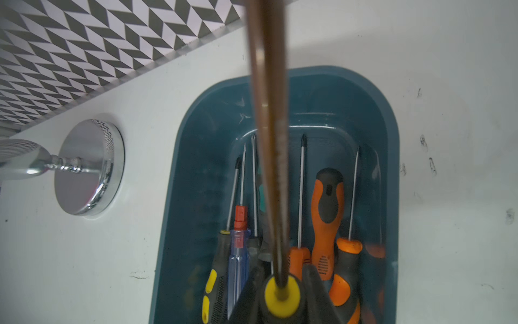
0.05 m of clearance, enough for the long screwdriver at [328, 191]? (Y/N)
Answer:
Y.
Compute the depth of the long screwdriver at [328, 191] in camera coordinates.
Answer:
Looks like 144 mm.
